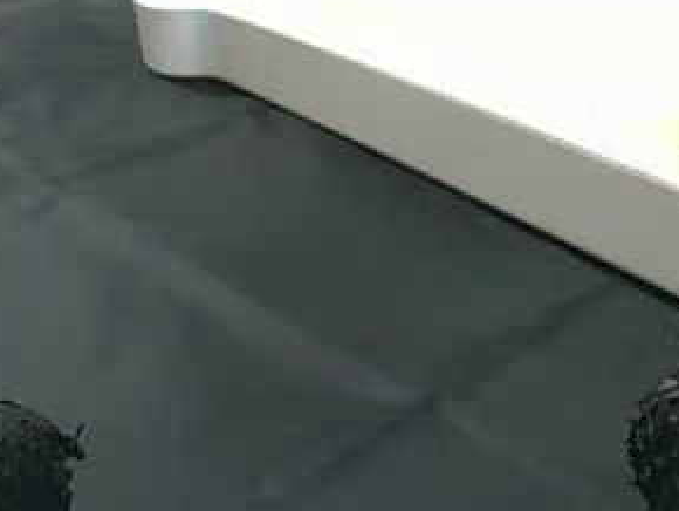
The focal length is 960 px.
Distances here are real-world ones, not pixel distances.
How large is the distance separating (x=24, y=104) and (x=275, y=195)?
0.140 m

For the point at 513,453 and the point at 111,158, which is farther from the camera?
the point at 111,158

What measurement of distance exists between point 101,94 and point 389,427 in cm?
24.9

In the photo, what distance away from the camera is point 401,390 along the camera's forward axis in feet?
0.754

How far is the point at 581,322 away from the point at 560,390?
1.22 inches

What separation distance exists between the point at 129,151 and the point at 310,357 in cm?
15.2

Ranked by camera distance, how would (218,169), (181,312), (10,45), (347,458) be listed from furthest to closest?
1. (10,45)
2. (218,169)
3. (181,312)
4. (347,458)

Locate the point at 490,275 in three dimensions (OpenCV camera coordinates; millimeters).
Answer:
(44, 6, 278)

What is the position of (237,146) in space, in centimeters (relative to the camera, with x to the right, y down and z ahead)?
(-3.9, -4.1, 36.4)

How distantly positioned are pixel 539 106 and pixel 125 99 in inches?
7.04

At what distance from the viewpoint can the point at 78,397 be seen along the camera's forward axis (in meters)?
0.228

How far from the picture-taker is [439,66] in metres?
0.358

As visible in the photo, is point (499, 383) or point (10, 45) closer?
point (499, 383)

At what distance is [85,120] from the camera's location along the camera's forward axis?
38.4 centimetres

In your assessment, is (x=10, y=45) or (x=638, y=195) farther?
(x=10, y=45)

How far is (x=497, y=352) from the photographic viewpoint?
0.243 metres

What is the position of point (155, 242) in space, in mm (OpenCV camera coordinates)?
(-57, -4, 297)

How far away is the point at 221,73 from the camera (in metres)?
0.431

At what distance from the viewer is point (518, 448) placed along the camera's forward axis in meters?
0.211

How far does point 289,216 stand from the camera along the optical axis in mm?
312

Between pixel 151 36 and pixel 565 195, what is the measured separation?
22.1 centimetres

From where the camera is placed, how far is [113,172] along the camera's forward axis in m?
0.342

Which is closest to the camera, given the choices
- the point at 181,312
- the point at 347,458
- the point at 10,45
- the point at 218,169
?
the point at 347,458
